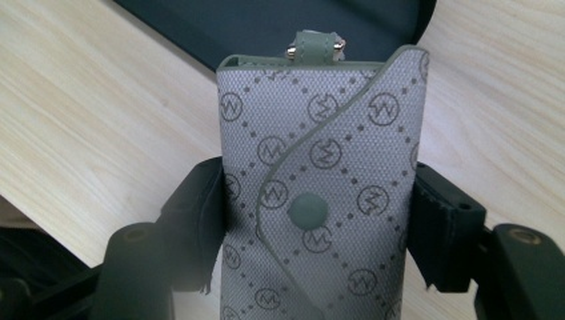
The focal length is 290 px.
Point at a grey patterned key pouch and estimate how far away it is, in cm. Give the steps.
Position in the image: (320, 115)
Endpoints: (225, 176), (413, 176)
Span in the image = 413 - 225 = 188 px
Actual span ≈ 5.2 cm
Depth = focal length · actual span / span in the image = 290 · 5.2 / 188 = 8.0 cm
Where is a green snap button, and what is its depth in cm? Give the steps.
Position in the image: (308, 206)
Endpoints: (291, 203), (325, 219)
Span in the image = √((325 - 291)² + (219 - 203)²) = 38 px
Actual span ≈ 1.0 cm
Depth = focal length · actual span / span in the image = 290 · 1.0 / 38 = 7.6 cm
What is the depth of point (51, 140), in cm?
24.0
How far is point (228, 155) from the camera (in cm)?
8.2
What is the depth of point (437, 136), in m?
0.201
